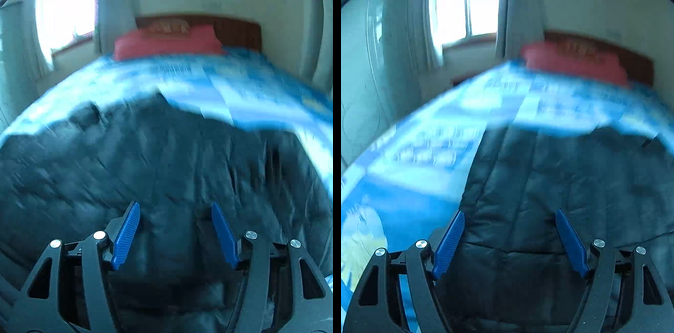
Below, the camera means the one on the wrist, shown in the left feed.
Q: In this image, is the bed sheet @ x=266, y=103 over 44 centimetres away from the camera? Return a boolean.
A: false
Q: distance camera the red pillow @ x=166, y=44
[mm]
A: Close to 831 millimetres.
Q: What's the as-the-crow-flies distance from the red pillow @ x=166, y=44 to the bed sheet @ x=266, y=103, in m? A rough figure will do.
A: I'd say 0.90 metres.
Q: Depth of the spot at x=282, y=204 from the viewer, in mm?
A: It's 126 millimetres away.
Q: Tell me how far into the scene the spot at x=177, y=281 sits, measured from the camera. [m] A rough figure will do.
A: Depth: 0.10 metres.
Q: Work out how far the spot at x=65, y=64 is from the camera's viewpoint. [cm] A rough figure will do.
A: Close to 127 centimetres.
